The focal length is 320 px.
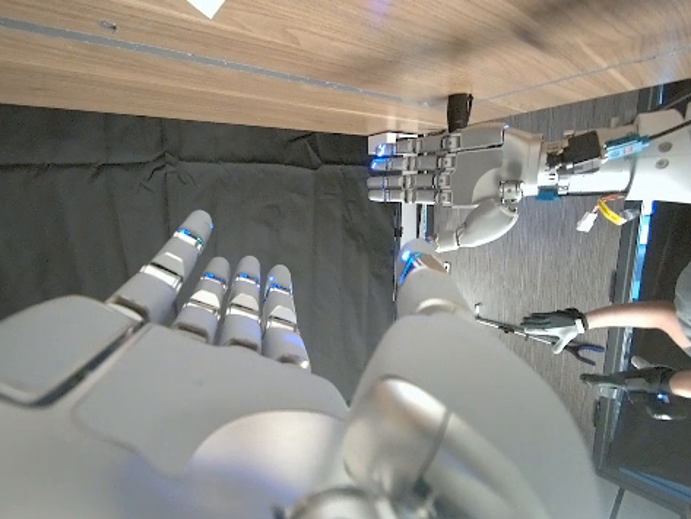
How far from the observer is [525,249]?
6.538 feet

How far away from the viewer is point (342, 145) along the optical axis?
0.931 meters

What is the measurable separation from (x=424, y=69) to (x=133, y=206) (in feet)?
1.880

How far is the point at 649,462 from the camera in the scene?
6.363ft

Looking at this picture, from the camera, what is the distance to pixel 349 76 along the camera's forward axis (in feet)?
1.470

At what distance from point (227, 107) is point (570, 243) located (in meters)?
1.942

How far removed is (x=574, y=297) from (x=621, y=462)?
91.0cm

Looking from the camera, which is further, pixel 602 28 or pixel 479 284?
pixel 479 284

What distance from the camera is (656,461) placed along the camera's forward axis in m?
1.923

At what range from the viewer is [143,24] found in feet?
0.879

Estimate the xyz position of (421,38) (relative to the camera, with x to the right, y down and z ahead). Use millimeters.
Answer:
(77, -215, 362)

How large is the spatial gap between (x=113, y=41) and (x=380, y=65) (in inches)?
11.66

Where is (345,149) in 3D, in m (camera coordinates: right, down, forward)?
(-0.006, -0.288, 0.941)

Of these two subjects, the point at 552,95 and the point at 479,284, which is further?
the point at 479,284

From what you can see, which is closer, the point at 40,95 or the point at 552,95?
the point at 40,95

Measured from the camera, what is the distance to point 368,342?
3.824 ft

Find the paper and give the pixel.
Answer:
(208, 5)

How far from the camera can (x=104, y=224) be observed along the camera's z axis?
0.583 metres
